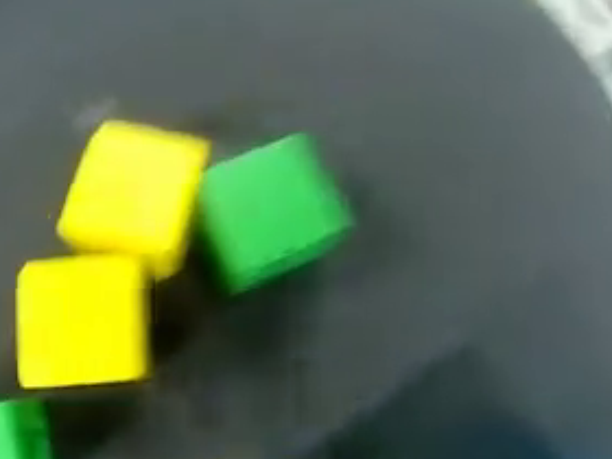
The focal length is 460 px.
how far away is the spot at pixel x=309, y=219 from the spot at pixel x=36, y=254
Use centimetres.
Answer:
The distance is about 8.6 centimetres.
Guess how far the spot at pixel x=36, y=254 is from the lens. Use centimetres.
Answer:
Looks like 12.7 centimetres.
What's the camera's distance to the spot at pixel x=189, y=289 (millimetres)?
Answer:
135 millimetres from the camera.
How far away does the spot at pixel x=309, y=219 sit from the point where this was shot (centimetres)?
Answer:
The camera is 12.0 centimetres from the spot at pixel x=309, y=219.
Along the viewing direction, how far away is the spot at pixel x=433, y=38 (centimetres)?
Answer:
Close to 18.8 centimetres.
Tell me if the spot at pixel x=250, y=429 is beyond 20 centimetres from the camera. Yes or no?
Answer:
no
